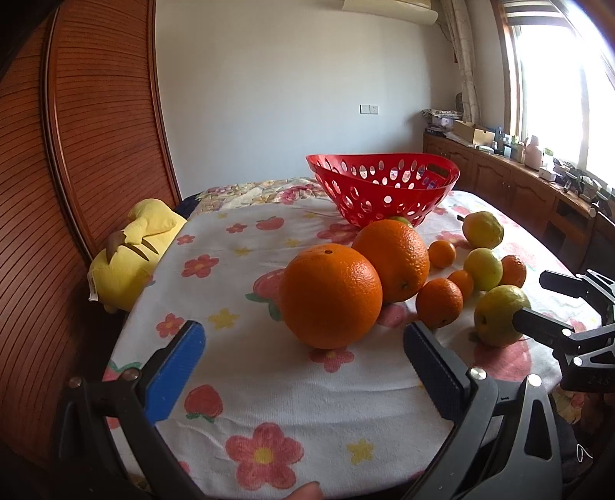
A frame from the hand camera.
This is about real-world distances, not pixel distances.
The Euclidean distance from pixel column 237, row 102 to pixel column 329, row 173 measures one thousand nine hundred forty-one millimetres.
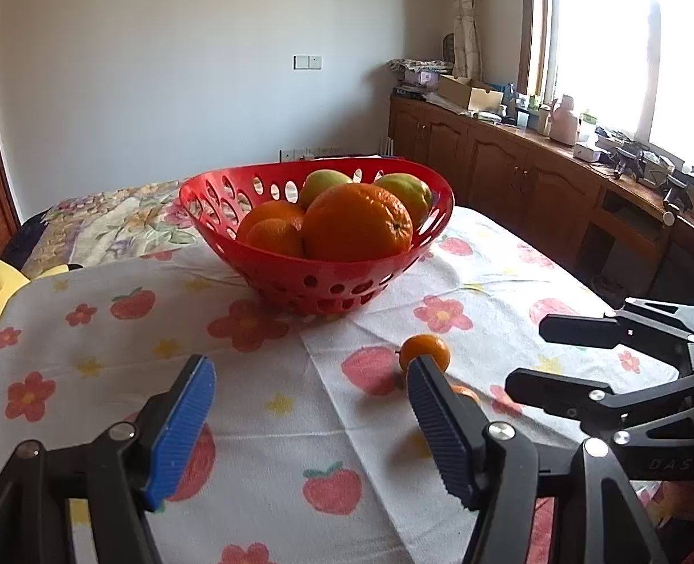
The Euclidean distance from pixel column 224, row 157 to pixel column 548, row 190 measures one thousand seven hundred forty-seven millimetres.
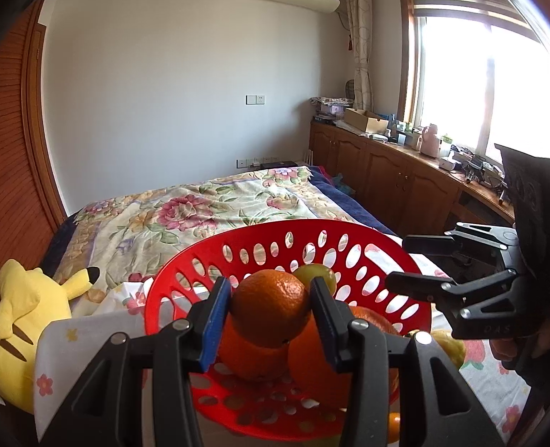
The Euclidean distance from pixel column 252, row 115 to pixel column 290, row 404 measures one thousand nine hundred seventy-five millimetres.
